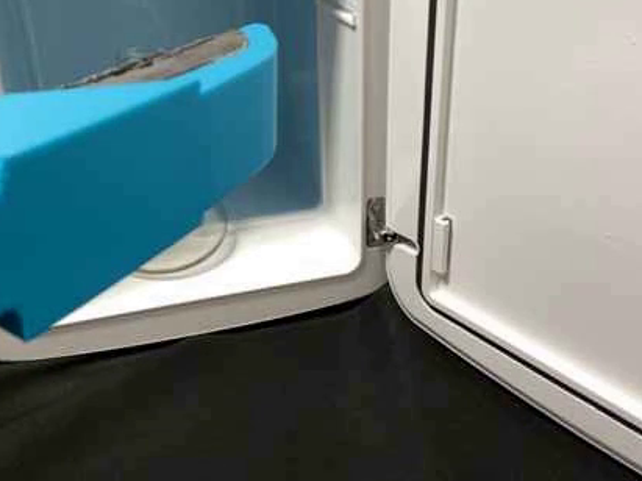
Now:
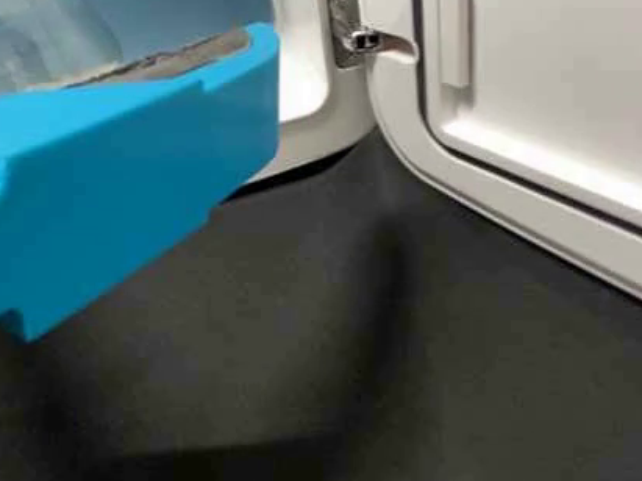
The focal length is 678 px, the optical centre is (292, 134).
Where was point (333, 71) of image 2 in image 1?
[364, 248]
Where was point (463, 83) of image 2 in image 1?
[443, 271]
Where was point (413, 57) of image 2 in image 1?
[415, 251]
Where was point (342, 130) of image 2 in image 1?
[365, 285]
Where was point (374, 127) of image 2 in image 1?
[385, 284]
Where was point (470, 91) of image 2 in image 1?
[447, 276]
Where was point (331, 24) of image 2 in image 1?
[367, 220]
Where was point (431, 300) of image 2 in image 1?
[417, 398]
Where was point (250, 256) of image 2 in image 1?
[307, 361]
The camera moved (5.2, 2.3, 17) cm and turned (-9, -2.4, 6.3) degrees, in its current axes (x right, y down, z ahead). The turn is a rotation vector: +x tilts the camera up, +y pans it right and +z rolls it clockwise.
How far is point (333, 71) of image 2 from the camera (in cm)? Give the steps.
In image 1: (364, 248)
Lens distortion: small
Corrected for the turn = (364, 248) rotated by (9, 2.4, -6.3) degrees = (398, 131)
Disparity in x = 398 - 333 = 65 px
Pixels from centre = 398 - 292 = 106 px
Depth = (focal length * move right - pixels from centre * move ahead) / disparity = (678 * 5.2 - 106 * 17) / 65 = (3525.6 - 1802) / 65 = 1723.6 / 65 = 26.5 cm
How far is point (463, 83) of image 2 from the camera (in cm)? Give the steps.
In image 1: (443, 271)
Lens distortion: small
Corrected for the turn = (443, 271) rotated by (9, 2.4, -6.3) degrees = (479, 145)
Disparity in y = 145 - 83 = 62 px
Pixels from centre = 145 - 134 = 11 px
Depth = (focal length * move down - pixels from centre * move ahead) / disparity = (678 * 2.3 - 11 * 17) / 62 = (1559.4 - 187) / 62 = 1372.4 / 62 = 22.1 cm
